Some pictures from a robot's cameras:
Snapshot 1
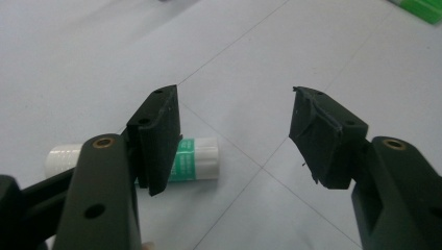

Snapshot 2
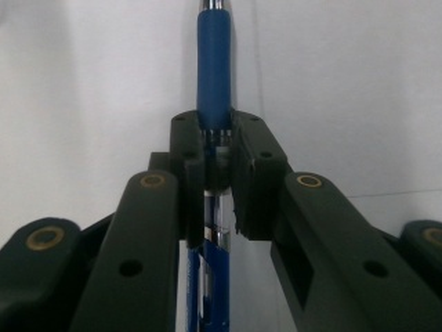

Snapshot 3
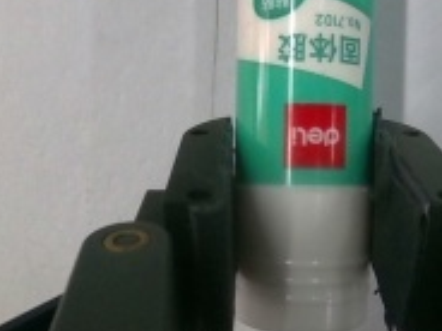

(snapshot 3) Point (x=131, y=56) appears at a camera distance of 13.3 cm.
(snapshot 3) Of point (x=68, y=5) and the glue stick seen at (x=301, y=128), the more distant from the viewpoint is point (x=68, y=5).
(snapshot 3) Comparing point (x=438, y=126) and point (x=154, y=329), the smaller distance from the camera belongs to point (x=154, y=329).
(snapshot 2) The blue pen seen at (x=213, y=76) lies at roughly 9.3 cm from the camera.
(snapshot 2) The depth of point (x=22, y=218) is 11.2 cm.
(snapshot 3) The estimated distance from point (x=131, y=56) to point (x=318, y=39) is 5.7 cm.
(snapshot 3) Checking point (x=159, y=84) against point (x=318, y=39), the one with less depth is point (x=318, y=39).
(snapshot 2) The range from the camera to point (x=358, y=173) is 11.2 cm.
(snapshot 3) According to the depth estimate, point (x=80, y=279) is 6.8 cm from the camera.
